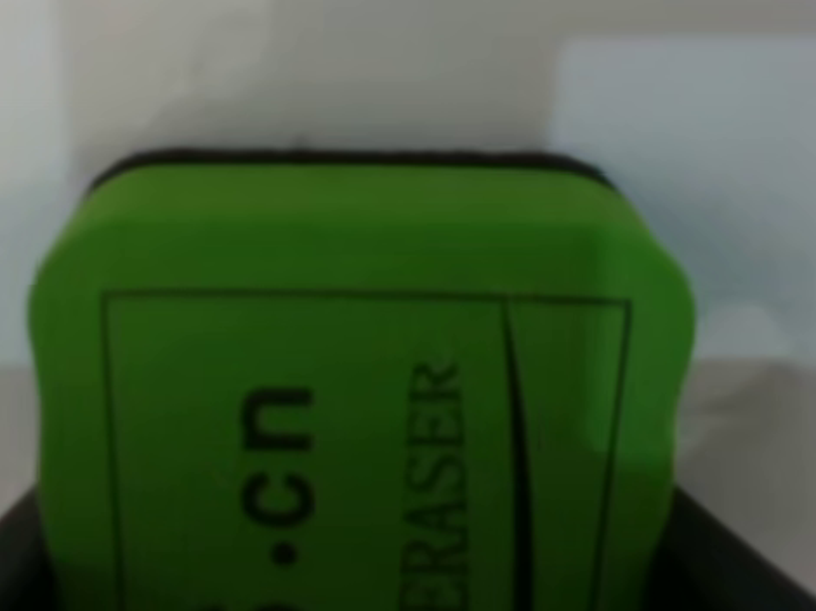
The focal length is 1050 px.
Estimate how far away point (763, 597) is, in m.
0.089
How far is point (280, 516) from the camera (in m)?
0.096
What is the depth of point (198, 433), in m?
0.093
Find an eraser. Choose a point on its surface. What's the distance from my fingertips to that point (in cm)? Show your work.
Where the fingertips would meet: pixel (341, 522), depth ≈ 12.0 cm
Eraser: pixel (360, 429), depth ≈ 9.3 cm
Ahead = object depth − fingertip depth = 9.3 − 12.0 = -2.7 cm
Right of the fingertips ≈ 0.1 cm
Down from the fingertips ≈ -1.5 cm
Straight-line distance = √(ahead² + right² + down²) = √((-2.7)² + 0.1² + (-1.5)²) = 3.1 cm
